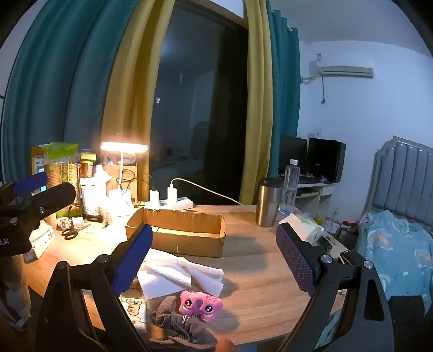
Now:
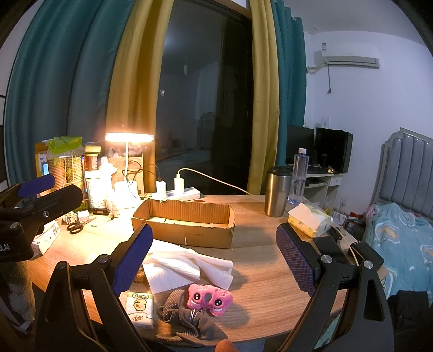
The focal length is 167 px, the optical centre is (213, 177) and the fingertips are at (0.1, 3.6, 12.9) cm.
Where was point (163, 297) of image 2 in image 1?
[156, 303]
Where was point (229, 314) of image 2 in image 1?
[220, 320]
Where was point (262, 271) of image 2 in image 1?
[252, 279]
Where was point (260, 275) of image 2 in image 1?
[250, 283]
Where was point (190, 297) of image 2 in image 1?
[182, 303]
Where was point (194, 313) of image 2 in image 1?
[185, 318]
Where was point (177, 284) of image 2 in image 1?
[169, 290]
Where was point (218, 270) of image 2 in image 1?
[209, 278]
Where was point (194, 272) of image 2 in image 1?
[185, 280]
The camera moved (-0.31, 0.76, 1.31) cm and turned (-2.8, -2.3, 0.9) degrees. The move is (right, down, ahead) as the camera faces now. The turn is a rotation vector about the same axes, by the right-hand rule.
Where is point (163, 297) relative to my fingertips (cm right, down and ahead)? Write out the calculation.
Same point in image 1: (156, 303)
Lens distortion: too large to triangulate
Depth by eye ≈ 23.3 cm
Right of the camera ≈ -9.0 cm
Down from the camera ≈ 21.8 cm
Offset = (right, down, depth) - fingertips = (-9.0, 21.8, 23.3) - (0.1, 3.6, 12.9) = (-9.1, 18.2, 10.4) cm
Between the fingers? no
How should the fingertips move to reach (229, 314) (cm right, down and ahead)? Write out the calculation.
Same point in image 1: (220, 320)
Lens distortion: too large to triangulate
Depth by eye ≈ 20.8 cm
Right of the camera ≈ 2.7 cm
Down from the camera ≈ 22.9 cm
Offset = (right, down, depth) - fingertips = (2.7, 22.9, 20.8) - (0.1, 3.6, 12.9) = (2.6, 19.3, 7.9) cm
Between the fingers? no
